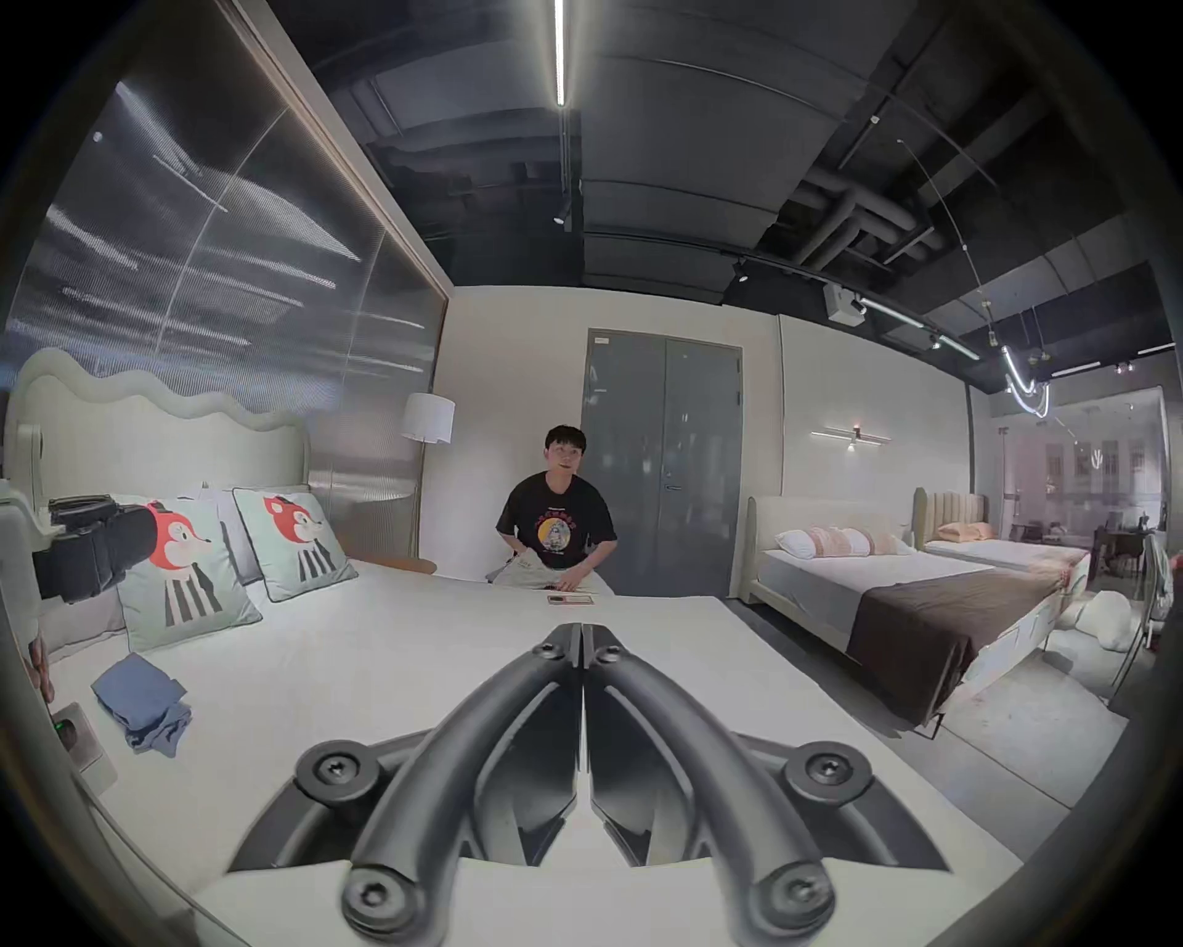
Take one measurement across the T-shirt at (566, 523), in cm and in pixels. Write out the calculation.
Physical span ≈ 49.8 cm
Endpoints: (515, 487), (596, 544)
Span in pixels = √((596 - 515)² + (544 - 487)²) = 99 px
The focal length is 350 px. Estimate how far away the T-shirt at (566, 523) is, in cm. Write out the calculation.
Depth = focal length · physical span / span in pixels = 350 · 49.8 / 99 = 176.1 cm
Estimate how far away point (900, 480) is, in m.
2.960
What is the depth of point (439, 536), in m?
2.795
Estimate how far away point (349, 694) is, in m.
0.468
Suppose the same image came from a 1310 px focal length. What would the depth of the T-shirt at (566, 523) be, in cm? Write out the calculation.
Depth = focal length · physical span / span in pixels = 1310 · 49.8 / 99 = 659.0 cm
